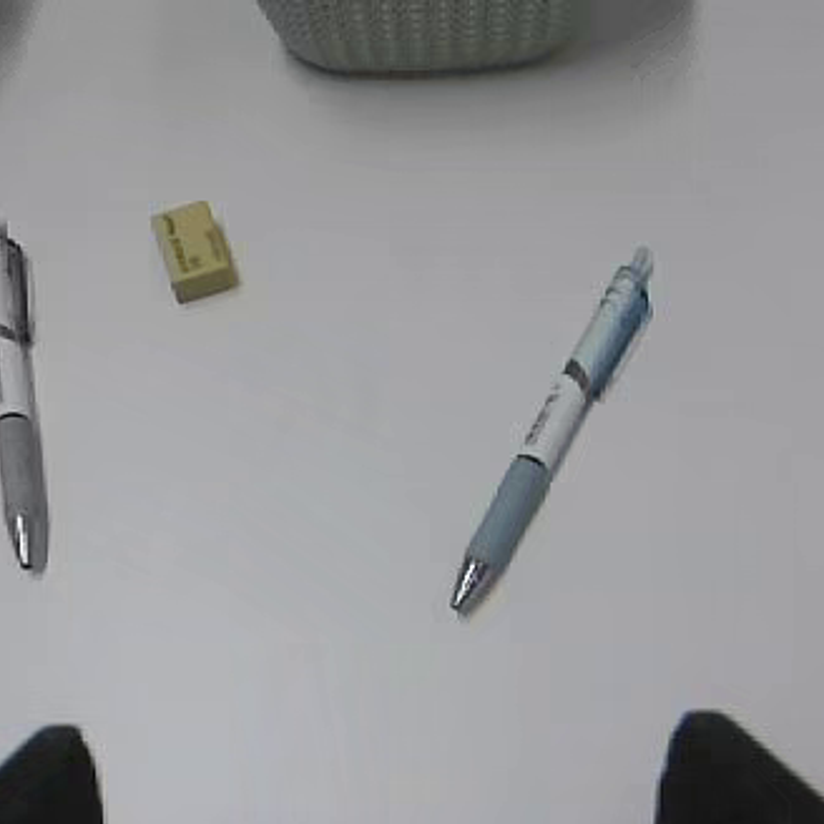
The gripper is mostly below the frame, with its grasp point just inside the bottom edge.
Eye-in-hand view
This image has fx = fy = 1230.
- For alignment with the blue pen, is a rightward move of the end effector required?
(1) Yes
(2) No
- (1) Yes
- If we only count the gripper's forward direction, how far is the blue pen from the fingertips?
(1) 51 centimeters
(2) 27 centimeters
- (2) 27 centimeters
